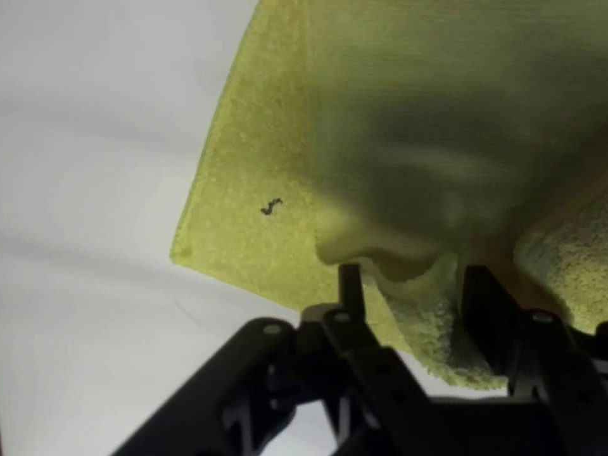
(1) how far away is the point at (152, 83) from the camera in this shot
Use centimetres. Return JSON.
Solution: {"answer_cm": 17.7}
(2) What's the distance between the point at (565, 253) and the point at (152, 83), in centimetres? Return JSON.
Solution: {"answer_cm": 15.9}
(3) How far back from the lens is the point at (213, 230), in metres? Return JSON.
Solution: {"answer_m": 0.187}
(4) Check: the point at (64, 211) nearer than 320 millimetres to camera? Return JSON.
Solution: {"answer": true}
